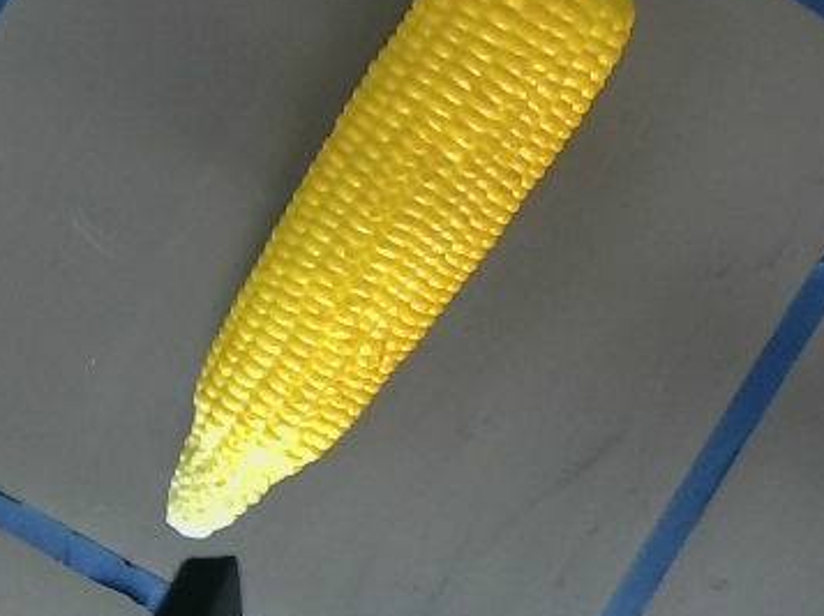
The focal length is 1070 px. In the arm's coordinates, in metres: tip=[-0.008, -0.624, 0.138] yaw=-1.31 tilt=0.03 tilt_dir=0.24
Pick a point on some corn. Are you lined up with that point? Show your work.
Corn: at (485, 79)
Where the gripper would land: (519, 357)
Error right in the image ≈ -0.009 m
Error up in the image ≈ 0.077 m
Image right, in the arm's axes = (cos(yaw), sin(yaw)) = (cos(-1.31), sin(-1.31)) = (0.258, -0.966)
Image up, in the arm's axes = (-sin(yaw), cos(yaw)) = (0.966, 0.258)
Move = error right · image right + error up · image up = -0.009 · (0.258, -0.966) + 0.077 · (0.966, 0.258) = (0.072, 0.029) m
Goal = tip + move = (-0.008, -0.624) + (0.072, 0.029) = (0.064, -0.595) m
Length of the move = √(0.072² + 0.029²) = 0.078 m
Lined up (within 0.02 m)? 0.078 ≥ 0.02, so no
